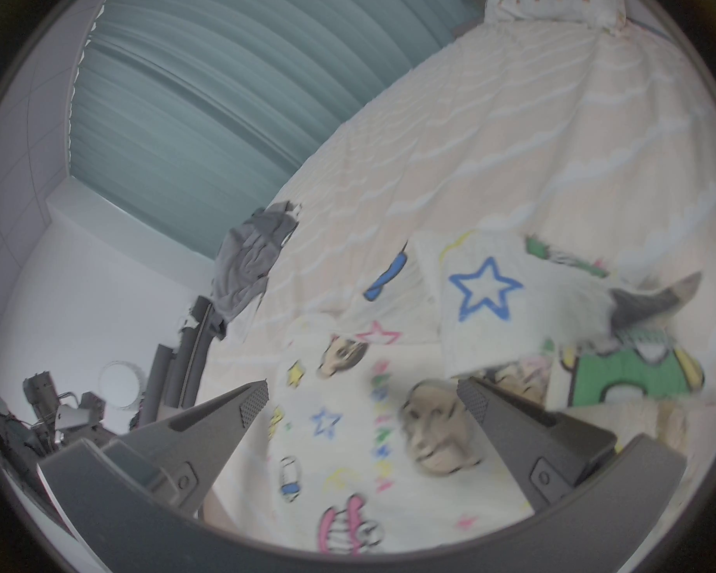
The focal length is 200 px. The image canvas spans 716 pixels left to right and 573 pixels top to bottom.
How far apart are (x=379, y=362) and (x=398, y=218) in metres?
0.16

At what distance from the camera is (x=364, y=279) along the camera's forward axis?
212mm

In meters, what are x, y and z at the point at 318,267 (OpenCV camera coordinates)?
(-0.061, -0.029, 0.306)

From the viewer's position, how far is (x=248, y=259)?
50.1 cm

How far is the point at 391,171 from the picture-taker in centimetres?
27.7

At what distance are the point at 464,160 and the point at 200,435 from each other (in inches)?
10.98

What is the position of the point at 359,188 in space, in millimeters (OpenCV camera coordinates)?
(3, -171, 329)

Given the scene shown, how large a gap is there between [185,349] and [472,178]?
243.8cm

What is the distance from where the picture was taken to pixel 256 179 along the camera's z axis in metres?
1.34

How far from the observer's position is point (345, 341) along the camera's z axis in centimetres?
14.4

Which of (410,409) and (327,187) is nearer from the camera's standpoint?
(410,409)

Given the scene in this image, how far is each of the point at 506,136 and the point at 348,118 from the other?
127.8 centimetres

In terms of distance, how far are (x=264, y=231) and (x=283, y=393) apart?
0.47 meters

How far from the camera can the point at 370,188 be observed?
0.30 m

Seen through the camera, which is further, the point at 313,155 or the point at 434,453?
the point at 313,155

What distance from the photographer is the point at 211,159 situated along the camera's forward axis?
113.5 cm

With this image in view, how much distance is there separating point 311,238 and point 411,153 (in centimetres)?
23.9

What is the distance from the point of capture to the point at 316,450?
11.5 centimetres

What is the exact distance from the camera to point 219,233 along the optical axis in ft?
5.78

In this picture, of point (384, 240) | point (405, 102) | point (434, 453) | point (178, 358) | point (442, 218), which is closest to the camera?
point (434, 453)

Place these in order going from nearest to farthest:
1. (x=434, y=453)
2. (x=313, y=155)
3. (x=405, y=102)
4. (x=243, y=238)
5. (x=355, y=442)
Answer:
(x=434, y=453) < (x=355, y=442) < (x=405, y=102) < (x=243, y=238) < (x=313, y=155)

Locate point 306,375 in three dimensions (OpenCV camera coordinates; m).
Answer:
(-0.040, 0.070, 0.148)

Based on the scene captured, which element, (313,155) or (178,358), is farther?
(178,358)
